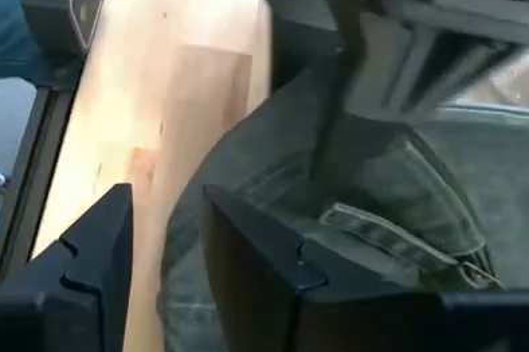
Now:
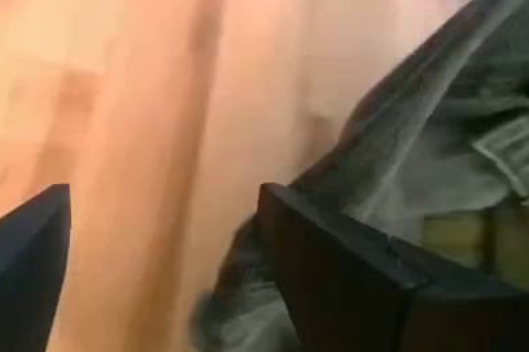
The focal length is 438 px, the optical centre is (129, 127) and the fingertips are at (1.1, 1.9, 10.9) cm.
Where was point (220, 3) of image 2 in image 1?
[247, 77]
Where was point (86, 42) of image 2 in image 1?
[145, 126]
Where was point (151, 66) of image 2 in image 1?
[194, 137]
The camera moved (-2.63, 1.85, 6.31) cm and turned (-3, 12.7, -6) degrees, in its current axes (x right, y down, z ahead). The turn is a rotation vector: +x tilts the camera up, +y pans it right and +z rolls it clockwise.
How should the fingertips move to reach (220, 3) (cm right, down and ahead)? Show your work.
Same point in image 1: (247, 77)
Lens distortion: small
Without the rotation = (247, 77) rotated by (3, -12.7, 6) degrees = (153, 63)
Disparity in x = 153 - 220 = -67 px
Pixels from centre = 153 - 129 = 24 px
Depth = (focal length * move right - pixels from centre * move ahead) / disparity = (438 * (-2.63) - 24 * 6.31) / (-67) = (-1151.94 - 151.44) / (-67) = -1303.38 / (-67) = 19.5 cm
Right of the camera = (x - centre x) * depth / focal length = (220 - 129) * 19.5 / 438 = 4.1 cm
Down from the camera = (y - centre y) * depth / focal length = (3 - 127) * 19.5 / 438 = -5.5 cm
Offset = (right, down, depth) - fingertips = (4.1, -5.5, 19.5) - (1.1, 1.9, 10.9) = (3.0, -7.4, 8.6) cm
Between the fingers? no
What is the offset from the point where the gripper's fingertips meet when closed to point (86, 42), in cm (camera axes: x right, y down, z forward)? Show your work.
Same point in image 1: (145, 126)
Lens distortion: small
Without the rotation = (145, 126) rotated by (3, -12.7, 6) degrees = (48, 99)
Disparity in y = 99 - 42 = 57 px
Pixels from centre = 99 - 127 = -28 px
Depth = (focal length * move down - pixels from centre * move ahead) / disparity = (438 * 1.85 - (-28) * 6.31) / 57 = (810.3 - (-176.68)) / 57 = 986.98 / 57 = 17.3 cm
Right of the camera = (x - centre x) * depth / focal length = (86 - 129) * 17.3 / 438 = -1.7 cm
Down from the camera = (y - centre y) * depth / focal length = (42 - 127) * 17.3 / 438 = -3.4 cm
Offset = (right, down, depth) - fingertips = (-1.7, -3.4, 17.3) - (1.1, 1.9, 10.9) = (-2.8, -5.3, 6.4) cm
Between the fingers? no
